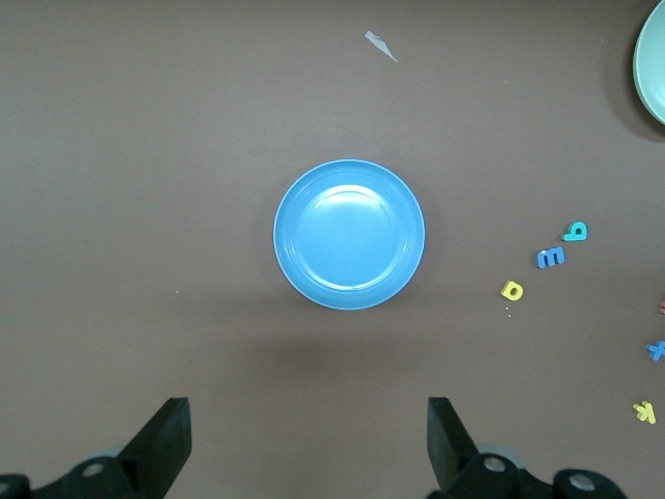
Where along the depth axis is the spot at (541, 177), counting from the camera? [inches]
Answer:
I'd estimate 21.5 in.
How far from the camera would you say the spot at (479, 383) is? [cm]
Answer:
The spot at (479, 383) sits about 57.8 cm away.
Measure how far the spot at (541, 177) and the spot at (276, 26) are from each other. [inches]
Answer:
Approximately 16.0 in.
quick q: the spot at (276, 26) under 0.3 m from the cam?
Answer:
No
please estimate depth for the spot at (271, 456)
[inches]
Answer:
Roughly 23.0 in.
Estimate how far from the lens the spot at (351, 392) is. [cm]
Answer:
It's 57.6 cm away.
